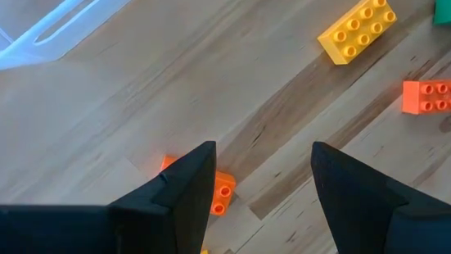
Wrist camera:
Suppose I flip the picture like a mirror. Where does the red-orange studded block located at (x=224, y=180) land relative to the yellow brick located at (x=345, y=40): left or right?
Options: left | right
-> right
When the yellow brick located at (x=345, y=40) is spotted before the red-orange studded block located at (x=224, y=180) during a straight side-to-side glance across the photo, toward which side, right or left, is the glance moving?
Options: left | right
-> left
